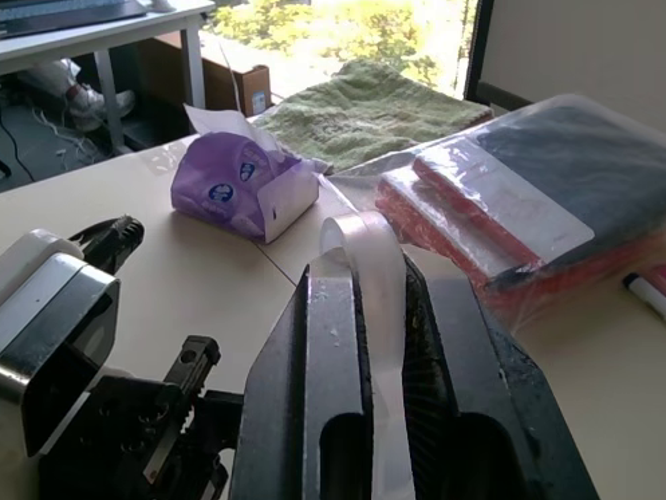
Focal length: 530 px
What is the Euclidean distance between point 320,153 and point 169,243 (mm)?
Around 214 millimetres.
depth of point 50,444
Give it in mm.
Roughly 157 millimetres.
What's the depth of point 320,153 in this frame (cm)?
Around 62 centimetres.
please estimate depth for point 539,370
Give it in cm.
Point 539,370 sits about 7 centimetres away.
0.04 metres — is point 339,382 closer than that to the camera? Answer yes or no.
No
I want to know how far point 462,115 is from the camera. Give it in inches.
Maybe 28 inches.
